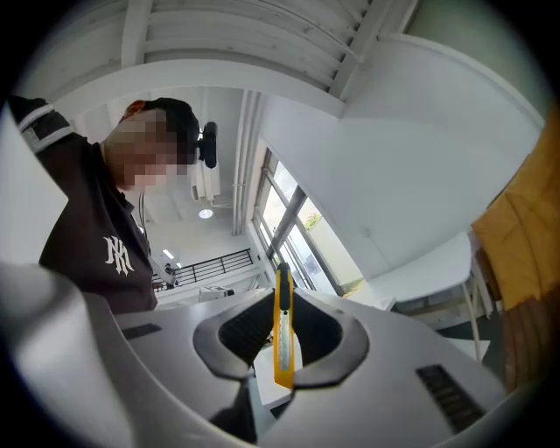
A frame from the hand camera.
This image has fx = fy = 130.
> does the point at <202, 196> exceed 2.3 metres in distance from the camera
Yes.
> Say the depth of the point at <227, 188>.
Looks like 5.31 metres.
> What's the distance to the point at <374, 116> from the camera position?
It's about 0.94 metres away.
> Given 3 metres, is the point at <353, 277> nearer the camera than that?
Yes.
